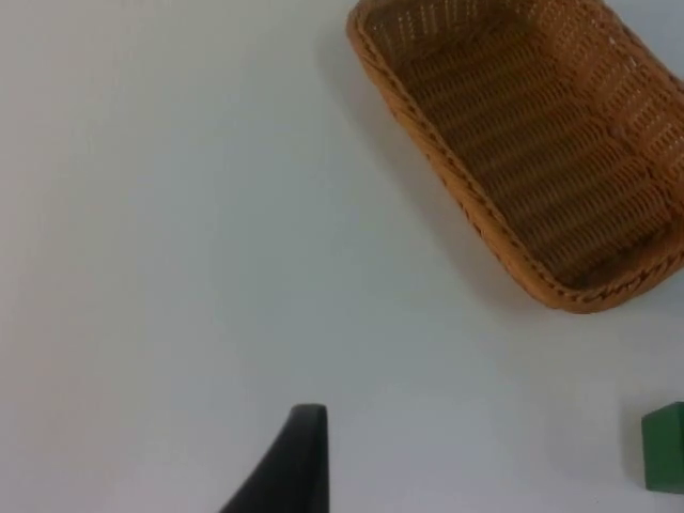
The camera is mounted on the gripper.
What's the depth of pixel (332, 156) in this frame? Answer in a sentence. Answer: Along the camera's viewing axis, pixel (332, 156) is 0.516 m out.
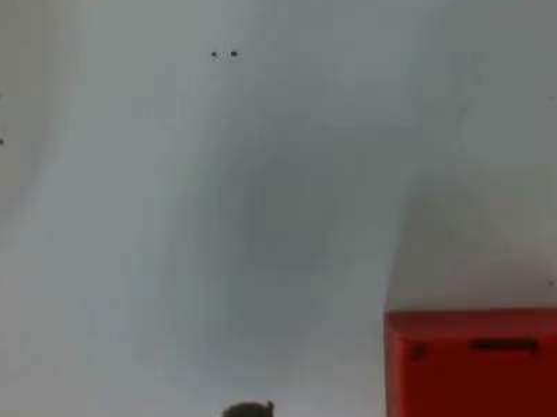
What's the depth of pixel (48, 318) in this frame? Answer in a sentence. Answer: Along the camera's viewing axis, pixel (48, 318) is 0.207 m out.
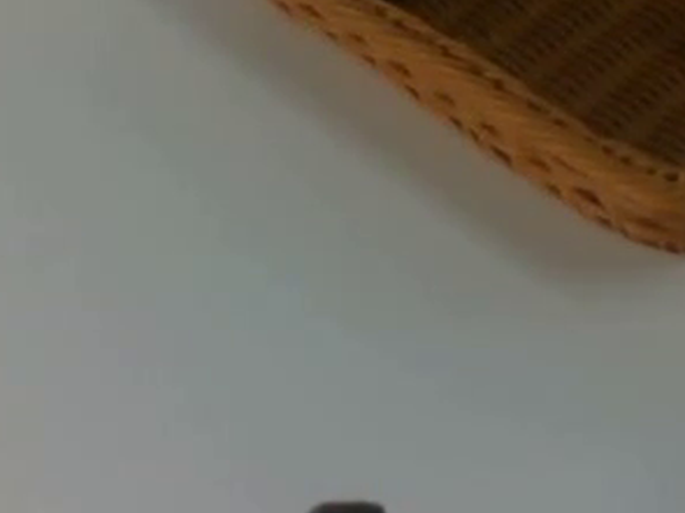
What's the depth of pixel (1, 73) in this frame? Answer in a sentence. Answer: Along the camera's viewing axis, pixel (1, 73) is 0.577 m out.
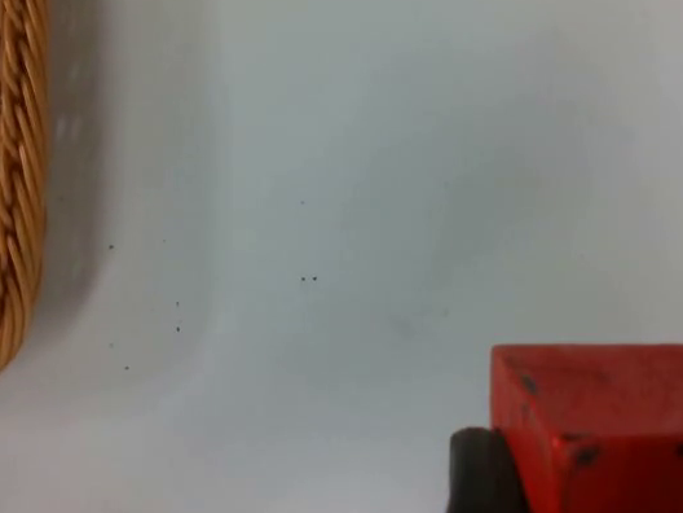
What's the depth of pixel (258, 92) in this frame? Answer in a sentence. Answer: Along the camera's viewing axis, pixel (258, 92) is 0.350 m out.
